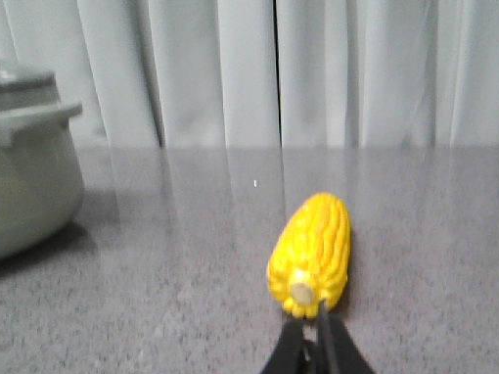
To set a block down between the lid at (26, 78) and the corn at (306, 268) in the image, which side of the lid at (26, 78) should it go on, left or right?

right

If I exchange the positions of the lid at (26, 78) and the corn at (306, 268), which way does the corn at (306, 268) travel in this photo, left or right?

left

If the robot's rightward approach in the camera view was meant to end in line with the pot handle at (11, 121), which error did it make, stopped short or overshot?

overshot

Fill the blank with right or left so the sentence is incorrect for the camera view: 'The gripper is not to the ___ of the pot handle at (11, 121).'

right

